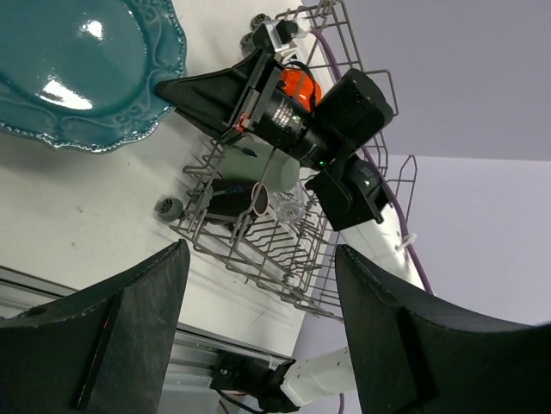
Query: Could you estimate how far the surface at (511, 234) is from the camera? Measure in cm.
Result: 86.5 cm
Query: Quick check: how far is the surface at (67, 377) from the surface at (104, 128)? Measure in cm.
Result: 28.7 cm
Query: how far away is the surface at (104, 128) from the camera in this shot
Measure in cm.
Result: 30.5 cm
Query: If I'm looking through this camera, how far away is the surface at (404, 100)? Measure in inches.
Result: 34.9 in
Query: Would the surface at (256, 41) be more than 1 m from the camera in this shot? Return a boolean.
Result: false
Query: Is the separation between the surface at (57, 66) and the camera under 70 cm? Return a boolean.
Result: true
